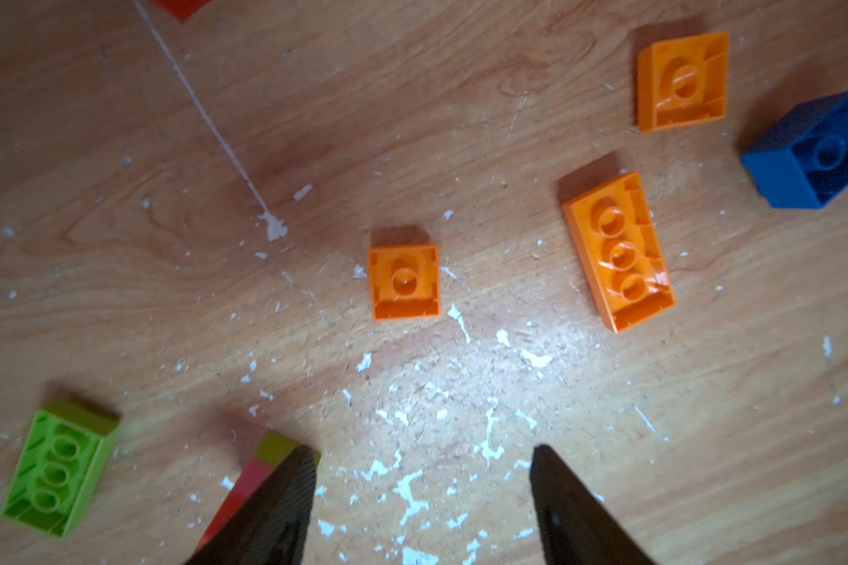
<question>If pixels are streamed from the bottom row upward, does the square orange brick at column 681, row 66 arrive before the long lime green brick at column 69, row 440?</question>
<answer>no</answer>
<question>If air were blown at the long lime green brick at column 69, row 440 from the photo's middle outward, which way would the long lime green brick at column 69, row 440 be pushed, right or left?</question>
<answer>left</answer>
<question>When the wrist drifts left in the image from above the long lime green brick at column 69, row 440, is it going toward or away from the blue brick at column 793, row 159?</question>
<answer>away from</answer>
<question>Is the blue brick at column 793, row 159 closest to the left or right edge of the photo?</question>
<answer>right</answer>
